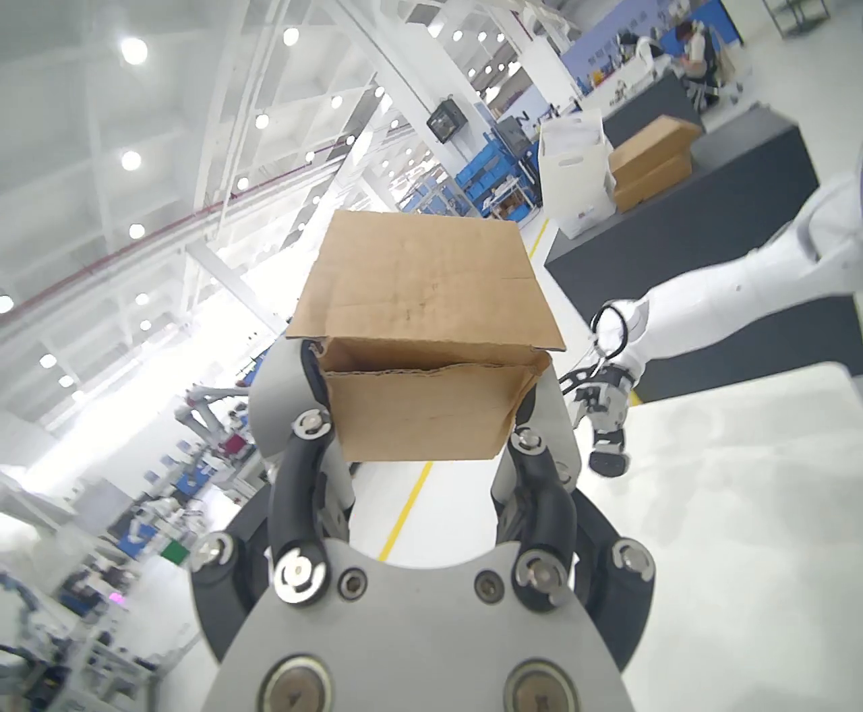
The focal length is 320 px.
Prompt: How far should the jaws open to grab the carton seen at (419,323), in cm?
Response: 8.3

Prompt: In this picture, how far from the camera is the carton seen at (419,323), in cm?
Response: 9.5

